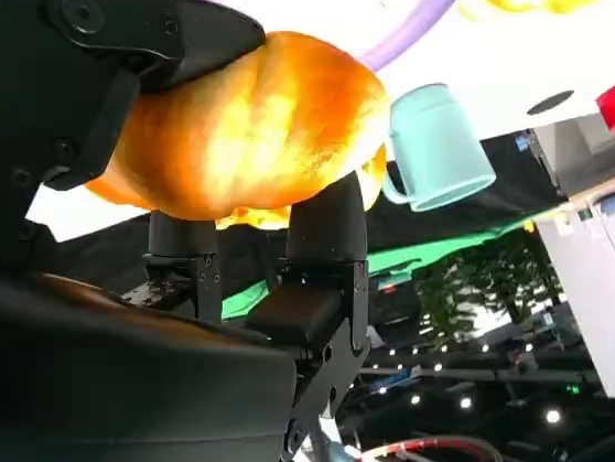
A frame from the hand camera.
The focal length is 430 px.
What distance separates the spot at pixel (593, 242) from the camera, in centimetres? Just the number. 247.3
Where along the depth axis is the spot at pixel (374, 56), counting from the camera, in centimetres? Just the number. 27.0
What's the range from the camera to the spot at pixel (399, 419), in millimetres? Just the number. 4571
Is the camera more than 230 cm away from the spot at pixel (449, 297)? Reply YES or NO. YES.
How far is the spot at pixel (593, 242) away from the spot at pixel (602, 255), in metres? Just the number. 0.086
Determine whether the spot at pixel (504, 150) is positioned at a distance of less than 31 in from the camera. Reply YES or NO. NO.
